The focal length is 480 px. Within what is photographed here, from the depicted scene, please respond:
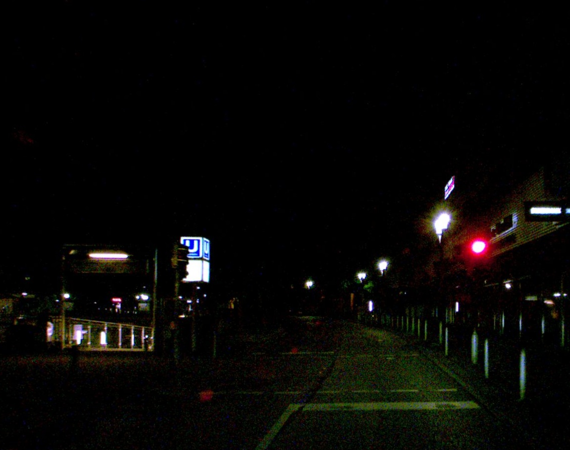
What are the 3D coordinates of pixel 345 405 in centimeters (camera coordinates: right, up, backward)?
(92, -269, -700)

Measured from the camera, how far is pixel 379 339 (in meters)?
20.5

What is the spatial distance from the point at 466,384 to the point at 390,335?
614 inches

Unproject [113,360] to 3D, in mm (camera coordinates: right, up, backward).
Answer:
(-4752, -3833, -14438)

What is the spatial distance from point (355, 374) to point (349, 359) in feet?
10.2

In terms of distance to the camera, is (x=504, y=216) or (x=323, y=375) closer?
(x=323, y=375)

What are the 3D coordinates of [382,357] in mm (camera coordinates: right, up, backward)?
(2879, -3775, -13542)

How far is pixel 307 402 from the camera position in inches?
290

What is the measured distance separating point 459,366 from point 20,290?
74676mm

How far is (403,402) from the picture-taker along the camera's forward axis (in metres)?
7.04

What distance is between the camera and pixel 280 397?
8.02 m

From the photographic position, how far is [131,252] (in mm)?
17009

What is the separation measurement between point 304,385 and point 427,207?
106 feet

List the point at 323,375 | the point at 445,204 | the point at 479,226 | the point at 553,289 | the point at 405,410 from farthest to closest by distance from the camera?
the point at 445,204 → the point at 479,226 → the point at 553,289 → the point at 323,375 → the point at 405,410

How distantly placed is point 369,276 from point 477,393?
5110 centimetres

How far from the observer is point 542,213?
10334mm

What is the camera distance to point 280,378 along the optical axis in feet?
32.8

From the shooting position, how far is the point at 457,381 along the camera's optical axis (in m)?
8.68

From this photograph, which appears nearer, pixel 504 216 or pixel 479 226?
pixel 504 216

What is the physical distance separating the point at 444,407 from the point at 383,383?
2.36 metres

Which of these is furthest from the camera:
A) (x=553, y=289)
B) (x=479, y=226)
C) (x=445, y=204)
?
(x=445, y=204)

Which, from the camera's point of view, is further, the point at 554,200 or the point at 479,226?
the point at 479,226

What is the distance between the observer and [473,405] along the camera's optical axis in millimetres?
6577
